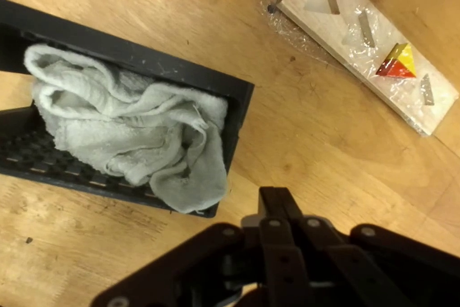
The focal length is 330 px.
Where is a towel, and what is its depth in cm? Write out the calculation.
Pixel: (133, 131)
Endpoints: (35, 104), (223, 161)
Apparent size = √((223 − 35)² + (161 − 104)²) = 196 px
Physical size ≈ 12.2 cm
Distance from the camera = focal length × physical size / apparent size = 330 × 12.2 / 196 = 20.5 cm
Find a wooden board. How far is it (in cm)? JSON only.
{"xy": [359, 62], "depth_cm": 31.3}
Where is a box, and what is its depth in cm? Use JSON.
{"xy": [143, 59], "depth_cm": 16.0}
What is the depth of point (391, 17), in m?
0.327
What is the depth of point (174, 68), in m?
0.165
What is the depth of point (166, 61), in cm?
16.3
